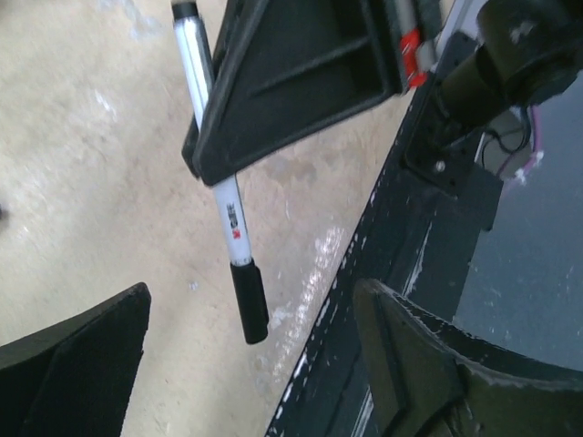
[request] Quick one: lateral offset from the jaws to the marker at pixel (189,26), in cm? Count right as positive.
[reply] -2.3
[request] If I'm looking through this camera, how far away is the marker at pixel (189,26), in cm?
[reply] 13.3
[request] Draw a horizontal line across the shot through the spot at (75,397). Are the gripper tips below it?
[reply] no
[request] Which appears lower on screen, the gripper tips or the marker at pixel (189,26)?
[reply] the gripper tips
